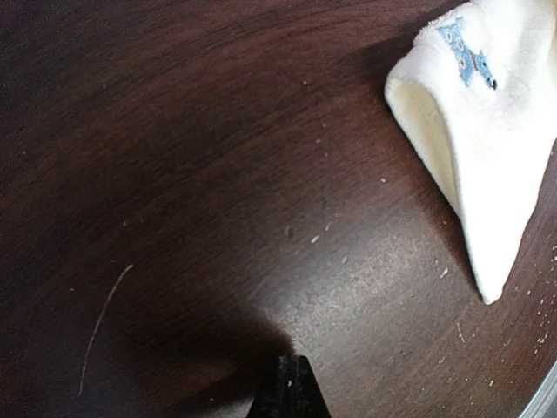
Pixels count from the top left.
- Camera-to-spot at (431,117) range? Round it. Say it as you would aloud.
- Nine centimetres
- What is the distance between the camera and the spot at (150,110)? Round it. Say it as you would aloud.
- Seven centimetres
- Depth reading at the spot at (368,115)? Round it. Say it as you would aloud.
- Ten centimetres
- Depth reading at the spot at (320,316)? Round it. Say it as you would aloud.
- Ten centimetres
